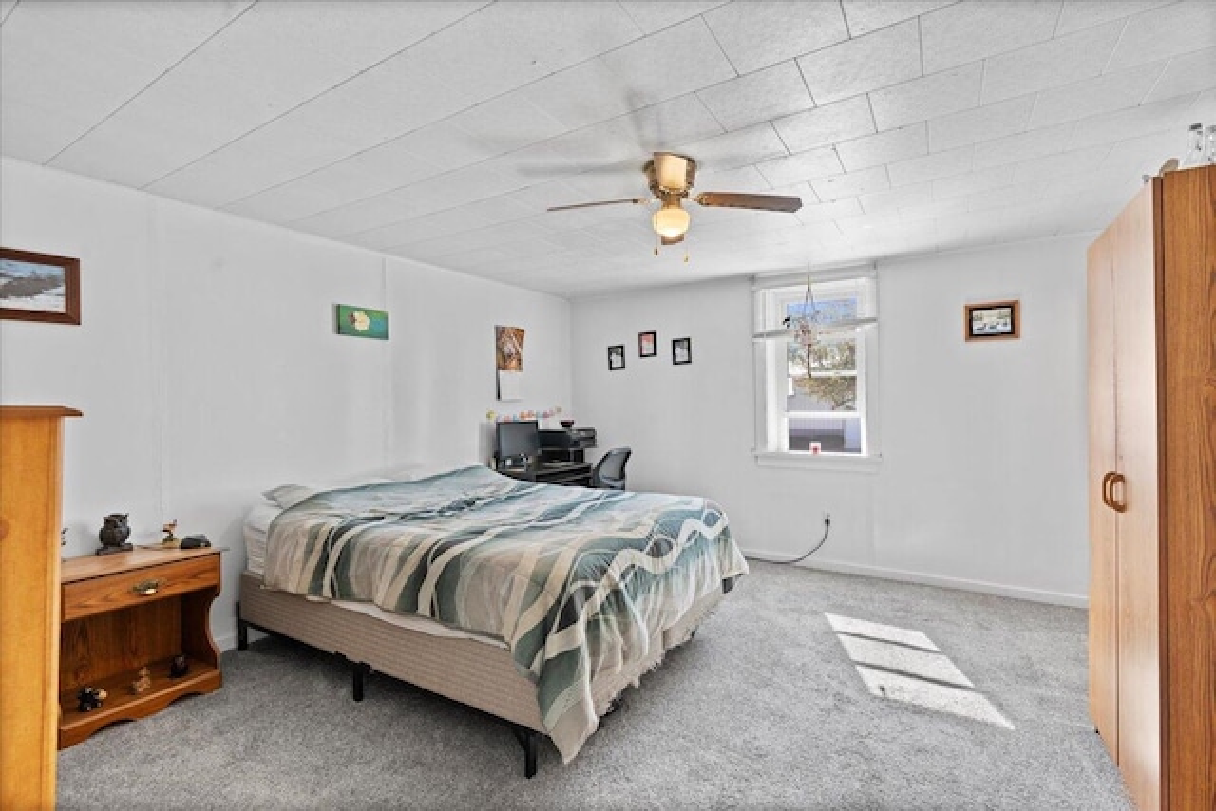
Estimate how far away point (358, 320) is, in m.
3.78
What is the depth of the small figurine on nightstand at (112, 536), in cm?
256.4
